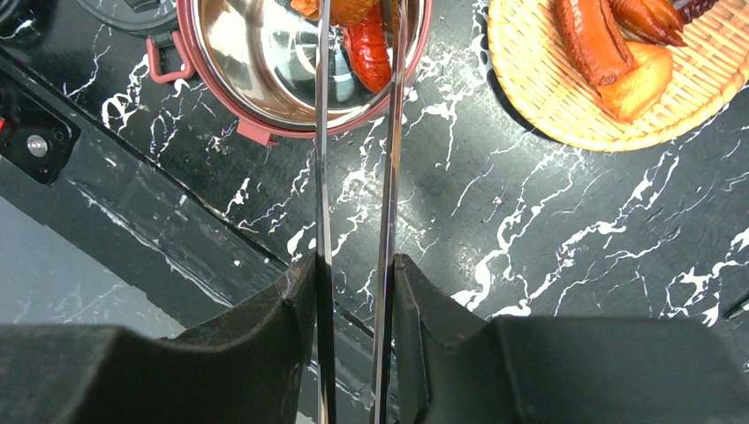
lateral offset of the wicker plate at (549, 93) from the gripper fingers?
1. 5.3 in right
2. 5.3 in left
1
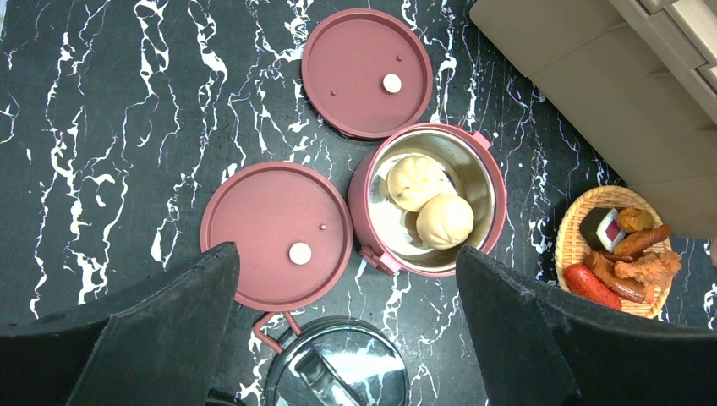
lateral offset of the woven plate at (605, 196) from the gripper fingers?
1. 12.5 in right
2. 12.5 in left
1
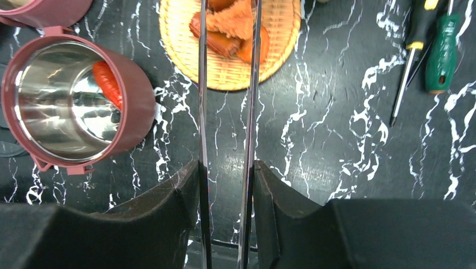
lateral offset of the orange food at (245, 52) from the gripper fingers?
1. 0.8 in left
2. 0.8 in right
2
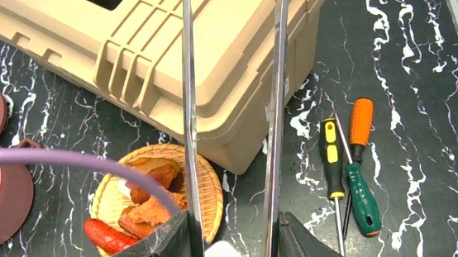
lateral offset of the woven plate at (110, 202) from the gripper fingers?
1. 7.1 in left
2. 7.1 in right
1
